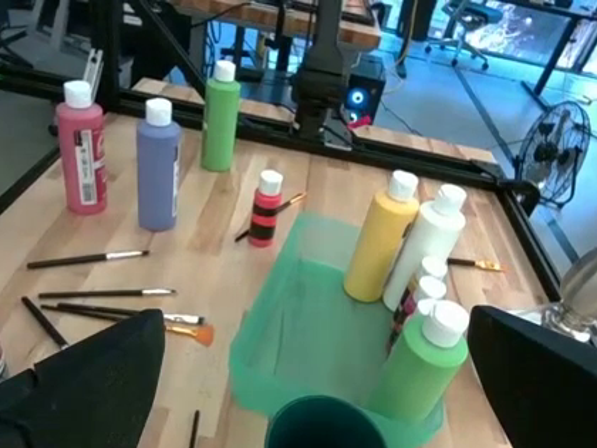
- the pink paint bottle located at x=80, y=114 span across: 4.7 centimeters
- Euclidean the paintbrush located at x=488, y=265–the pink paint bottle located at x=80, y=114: 57.1 centimeters
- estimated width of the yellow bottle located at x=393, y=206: 4.2 centimeters
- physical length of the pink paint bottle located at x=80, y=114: 16.3 centimeters
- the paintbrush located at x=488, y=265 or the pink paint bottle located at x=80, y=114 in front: The pink paint bottle
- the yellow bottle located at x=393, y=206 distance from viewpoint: 47.4 centimeters
